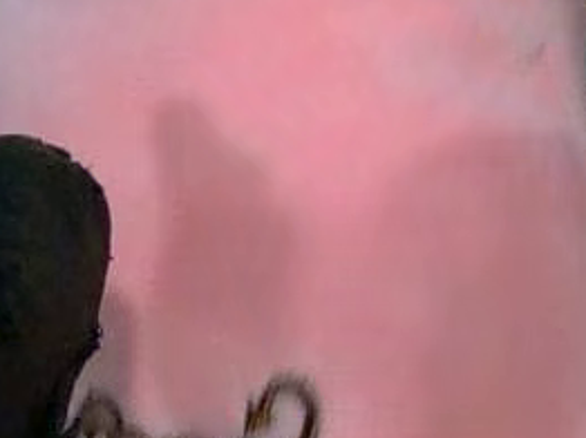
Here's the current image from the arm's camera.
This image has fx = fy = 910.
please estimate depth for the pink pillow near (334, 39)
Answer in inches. 4.9
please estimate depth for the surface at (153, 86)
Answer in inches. 5.2
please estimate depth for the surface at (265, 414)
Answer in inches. 4.4
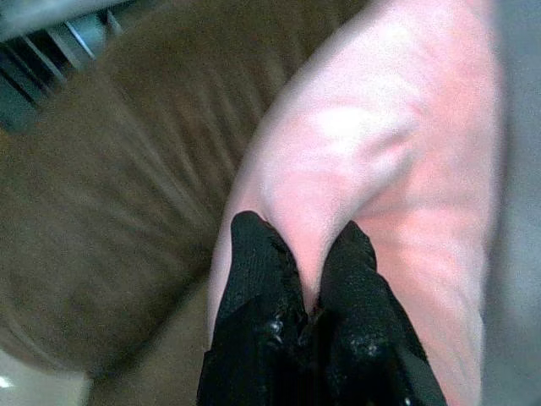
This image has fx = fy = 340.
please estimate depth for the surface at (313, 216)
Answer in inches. 3.0
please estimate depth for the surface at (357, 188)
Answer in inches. 3.6
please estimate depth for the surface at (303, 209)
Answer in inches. 3.1
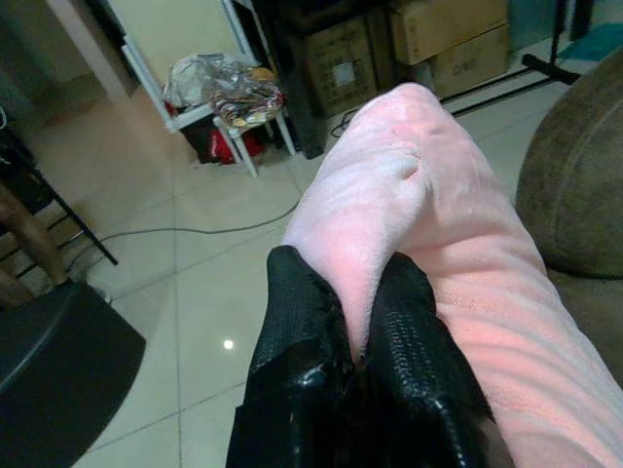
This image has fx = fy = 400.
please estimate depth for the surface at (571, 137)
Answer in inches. 18.7
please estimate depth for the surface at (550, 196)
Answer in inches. 19.8
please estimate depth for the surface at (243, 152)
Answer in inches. 63.9
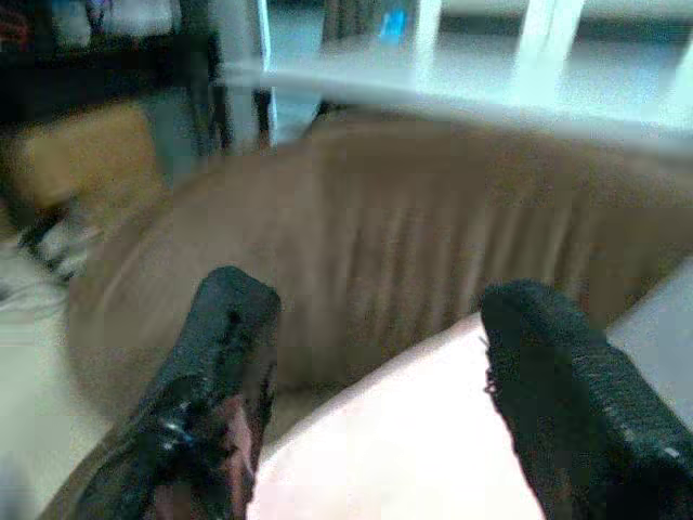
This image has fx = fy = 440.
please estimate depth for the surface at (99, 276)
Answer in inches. 18.9
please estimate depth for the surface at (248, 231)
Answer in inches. 20.4
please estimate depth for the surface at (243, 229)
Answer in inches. 20.3
